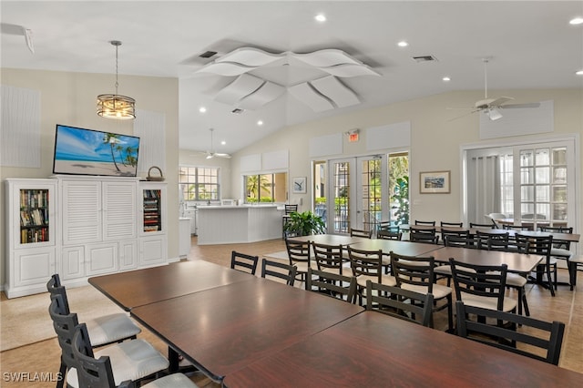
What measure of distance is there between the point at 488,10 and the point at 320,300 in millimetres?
3583

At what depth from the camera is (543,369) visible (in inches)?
49.9

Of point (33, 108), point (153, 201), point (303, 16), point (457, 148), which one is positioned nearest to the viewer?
point (303, 16)

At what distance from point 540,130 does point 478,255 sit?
158 inches

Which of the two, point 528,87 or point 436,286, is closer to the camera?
point 436,286

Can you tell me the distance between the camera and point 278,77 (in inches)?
274

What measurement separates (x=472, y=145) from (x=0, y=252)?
8498 millimetres

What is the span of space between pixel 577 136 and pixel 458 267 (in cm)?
430

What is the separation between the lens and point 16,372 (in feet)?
8.68

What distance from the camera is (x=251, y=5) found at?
370 centimetres

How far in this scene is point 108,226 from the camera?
5.29 metres

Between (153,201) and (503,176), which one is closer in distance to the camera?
(153,201)

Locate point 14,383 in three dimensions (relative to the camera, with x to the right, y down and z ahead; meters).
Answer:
(-2.14, 1.47, 2.48)

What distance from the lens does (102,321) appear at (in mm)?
2467

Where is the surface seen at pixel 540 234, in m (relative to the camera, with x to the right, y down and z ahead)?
(3.77, 0.61, 4.87)

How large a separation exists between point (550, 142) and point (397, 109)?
10.4 ft

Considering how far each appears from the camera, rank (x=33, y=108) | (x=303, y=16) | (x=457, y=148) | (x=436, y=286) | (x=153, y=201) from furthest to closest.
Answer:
(x=457, y=148) > (x=153, y=201) > (x=33, y=108) > (x=303, y=16) > (x=436, y=286)

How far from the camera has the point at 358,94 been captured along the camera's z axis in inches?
297

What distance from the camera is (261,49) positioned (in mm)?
5184

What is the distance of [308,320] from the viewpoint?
1775 mm

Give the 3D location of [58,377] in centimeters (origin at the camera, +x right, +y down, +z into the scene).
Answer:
(-155, 122, 214)

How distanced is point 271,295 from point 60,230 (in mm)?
4199

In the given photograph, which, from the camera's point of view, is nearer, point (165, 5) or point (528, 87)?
point (165, 5)
